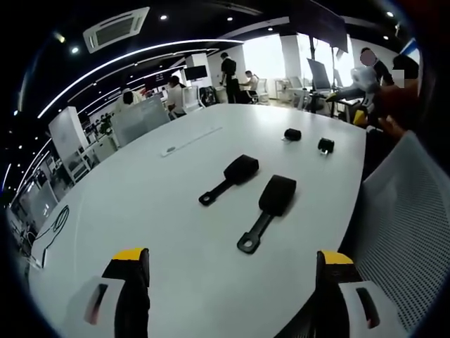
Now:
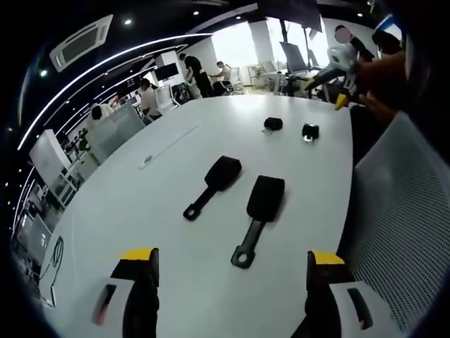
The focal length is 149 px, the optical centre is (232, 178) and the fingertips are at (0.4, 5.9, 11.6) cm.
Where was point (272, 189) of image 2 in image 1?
[284, 188]
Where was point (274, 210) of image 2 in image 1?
[284, 207]
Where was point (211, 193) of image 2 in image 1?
[228, 185]
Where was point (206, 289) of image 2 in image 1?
[208, 268]
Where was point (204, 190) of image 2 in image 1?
[221, 181]
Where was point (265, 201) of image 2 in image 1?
[276, 197]
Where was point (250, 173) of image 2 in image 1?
[266, 173]
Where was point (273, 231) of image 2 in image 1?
[281, 224]
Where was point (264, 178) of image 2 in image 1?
[278, 177]
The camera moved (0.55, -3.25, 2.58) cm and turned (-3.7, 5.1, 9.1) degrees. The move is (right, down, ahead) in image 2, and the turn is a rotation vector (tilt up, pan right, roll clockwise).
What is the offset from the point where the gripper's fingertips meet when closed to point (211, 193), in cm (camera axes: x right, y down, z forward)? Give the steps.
Match in image 1: (228, 185)
Lens distortion: small
With the camera's turn undone = (228, 185) rotated by (3.7, -5.1, -9.1) degrees = (215, 177)
Parallax in y = 177 - 193 = -16 px
Pixels from centre = 177 - 178 = -1 px
Depth = (focal length * move down - pixels from centre * move ahead) / parallax = (149 * (-3.25) - (-1) * 2.58) / (-16) = (-484.25 - (-2.58)) / (-16) = -481.67 / (-16) = 30.1 cm
Right of the camera = (x - centre x) * depth / focal length = (211 - 232) * 30.1 / 149 = -4.2 cm
Down from the camera = (y - centre y) * depth / focal length = (193 - 178) * 30.1 / 149 = 3.0 cm
Offset = (right, down, depth) - fingertips = (-4.2, 3.0, 30.1) - (0.4, 5.9, 11.6) = (-4.6, -2.9, 18.5) cm
Would the fingertips close on that exact spot? no
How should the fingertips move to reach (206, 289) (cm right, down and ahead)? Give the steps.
Match in image 1: (208, 268)
Lens distortion: too large to triangulate
Estimated depth ~ 17.5 cm
Right of the camera ~ -3.9 cm
Down from the camera ~ 16.5 cm
Offset = (right, down, depth) - fingertips = (-3.9, 16.5, 17.5) - (0.4, 5.9, 11.6) = (-4.3, 10.6, 5.9) cm
Would the fingertips close on that exact spot? no
